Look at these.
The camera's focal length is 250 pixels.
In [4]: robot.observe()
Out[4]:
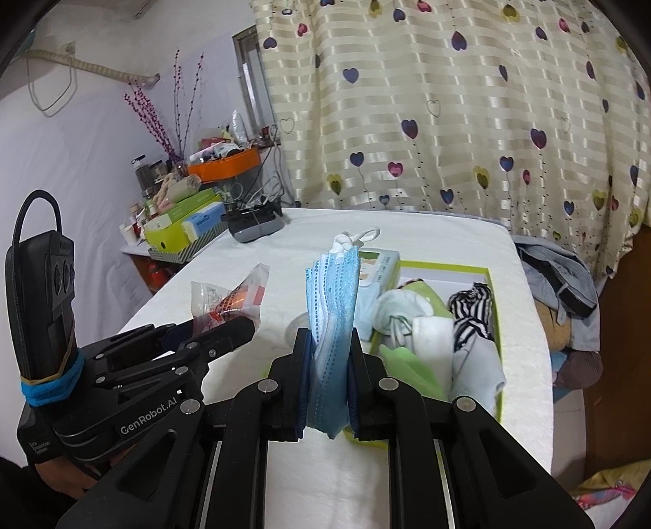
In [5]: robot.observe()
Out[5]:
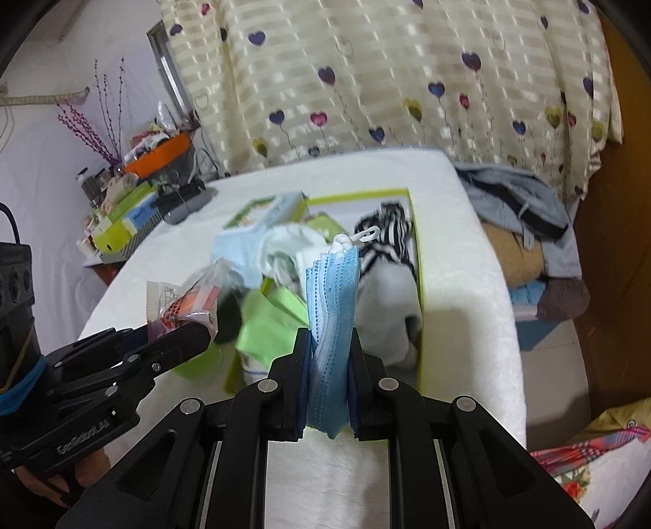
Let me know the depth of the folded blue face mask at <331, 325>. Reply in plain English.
I'd estimate 101 mm.

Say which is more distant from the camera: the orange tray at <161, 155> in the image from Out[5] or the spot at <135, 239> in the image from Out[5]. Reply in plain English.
It's the orange tray at <161, 155> in the image from Out[5].

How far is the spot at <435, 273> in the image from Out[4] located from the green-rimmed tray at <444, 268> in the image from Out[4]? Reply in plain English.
About 18 mm.

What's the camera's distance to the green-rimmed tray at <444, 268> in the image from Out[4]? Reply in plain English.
Maybe 372 mm.

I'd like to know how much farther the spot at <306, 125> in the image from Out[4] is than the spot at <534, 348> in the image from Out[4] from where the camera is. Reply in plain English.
Just about 448 mm.

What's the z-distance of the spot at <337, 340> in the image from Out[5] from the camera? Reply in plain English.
It's about 98 mm away.

